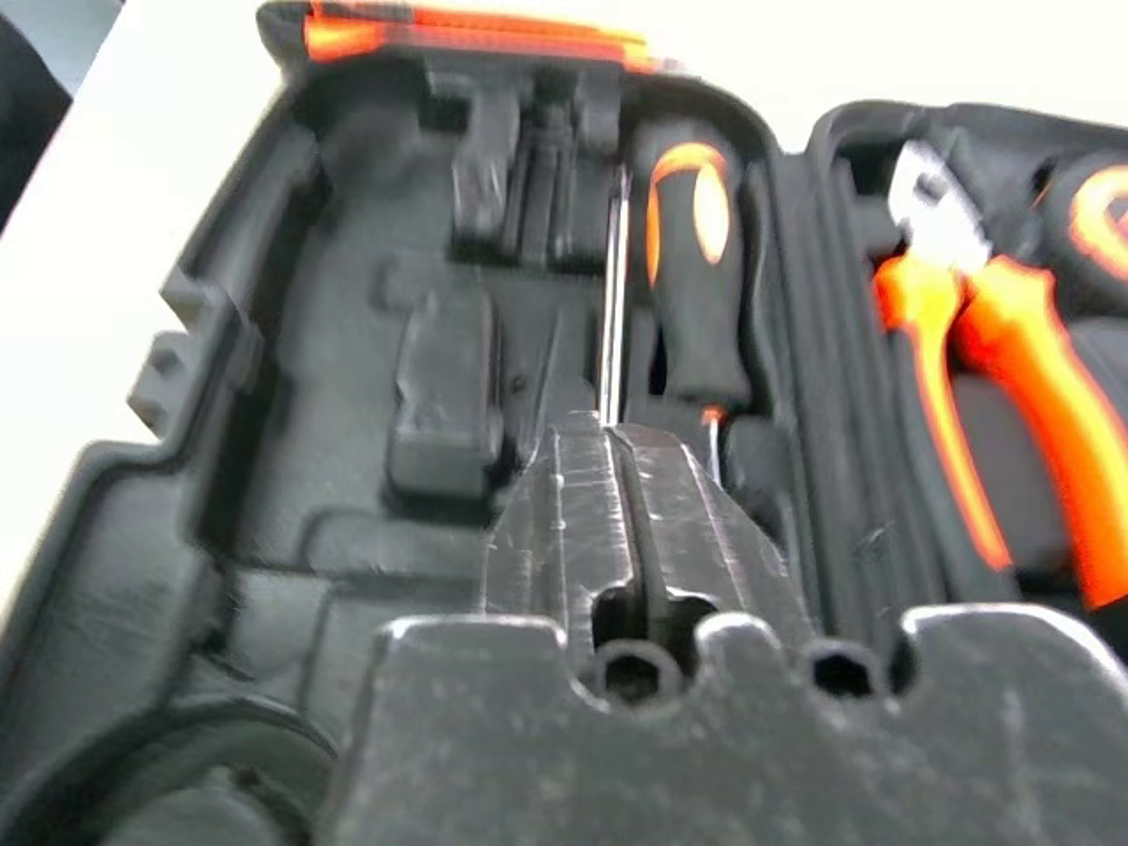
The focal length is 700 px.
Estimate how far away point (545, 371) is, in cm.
15.9
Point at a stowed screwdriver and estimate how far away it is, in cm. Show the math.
Location: (695, 245)
Endpoints: (656, 306), (738, 298)
Span in pixels = √((738 − 656)² + (306 − 298)²) = 82 px
Actual span ≈ 2.0 cm
Depth = focal length × actual span ÷ span in pixels = 700 × 2.0 ÷ 82 = 17.1 cm
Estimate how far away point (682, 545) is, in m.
0.066
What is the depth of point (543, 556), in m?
0.066
